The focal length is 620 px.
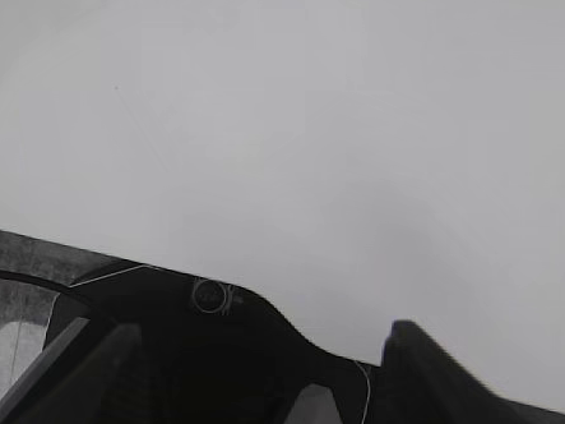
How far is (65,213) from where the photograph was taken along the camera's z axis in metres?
0.38

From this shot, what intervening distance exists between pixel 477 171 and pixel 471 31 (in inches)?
2.92

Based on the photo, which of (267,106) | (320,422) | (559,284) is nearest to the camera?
(559,284)

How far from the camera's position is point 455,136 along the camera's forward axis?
33.5 cm

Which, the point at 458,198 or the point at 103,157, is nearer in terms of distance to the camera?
the point at 458,198

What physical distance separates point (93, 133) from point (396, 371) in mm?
304

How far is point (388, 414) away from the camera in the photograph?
113 millimetres

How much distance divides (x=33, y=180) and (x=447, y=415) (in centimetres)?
34.4

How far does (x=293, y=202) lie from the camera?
0.35 m

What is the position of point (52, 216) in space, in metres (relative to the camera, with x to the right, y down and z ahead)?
(-0.141, 0.003, 0.383)

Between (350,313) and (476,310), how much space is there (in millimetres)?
65

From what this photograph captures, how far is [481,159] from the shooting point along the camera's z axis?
1.091ft

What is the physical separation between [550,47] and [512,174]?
0.221ft

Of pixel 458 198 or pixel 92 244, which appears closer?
pixel 458 198

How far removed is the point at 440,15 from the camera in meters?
0.34

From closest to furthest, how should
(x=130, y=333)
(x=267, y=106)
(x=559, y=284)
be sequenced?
(x=130, y=333) < (x=559, y=284) < (x=267, y=106)

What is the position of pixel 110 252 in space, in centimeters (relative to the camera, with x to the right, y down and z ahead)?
(-10.2, 2.4, 36.8)

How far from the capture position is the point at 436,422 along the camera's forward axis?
0.291 ft

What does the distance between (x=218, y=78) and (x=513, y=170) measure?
168mm

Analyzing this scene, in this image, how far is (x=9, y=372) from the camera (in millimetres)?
1214

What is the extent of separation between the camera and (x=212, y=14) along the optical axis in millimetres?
359

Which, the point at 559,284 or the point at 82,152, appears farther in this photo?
the point at 82,152

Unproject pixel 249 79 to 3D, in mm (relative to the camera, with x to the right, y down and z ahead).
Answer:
(-19, -75, 355)
